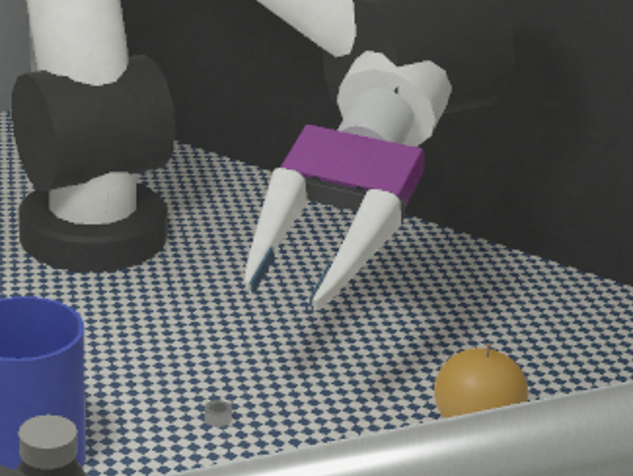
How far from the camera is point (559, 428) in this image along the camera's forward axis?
0.436m

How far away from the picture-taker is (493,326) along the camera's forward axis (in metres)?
1.116

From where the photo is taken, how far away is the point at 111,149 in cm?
111.5

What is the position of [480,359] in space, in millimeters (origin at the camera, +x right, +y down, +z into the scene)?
(113, 85, 953)

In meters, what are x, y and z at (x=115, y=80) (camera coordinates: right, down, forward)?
(-0.169, -0.133, 1.121)

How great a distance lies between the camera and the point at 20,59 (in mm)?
1500

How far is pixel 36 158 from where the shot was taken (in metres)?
1.130

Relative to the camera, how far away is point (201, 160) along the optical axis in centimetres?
137.9

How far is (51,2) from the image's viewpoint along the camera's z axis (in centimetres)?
109.9

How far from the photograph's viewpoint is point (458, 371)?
94.9cm

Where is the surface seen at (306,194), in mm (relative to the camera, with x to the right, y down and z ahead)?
(-8, -33, 998)

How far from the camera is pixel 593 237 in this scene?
125.9 cm
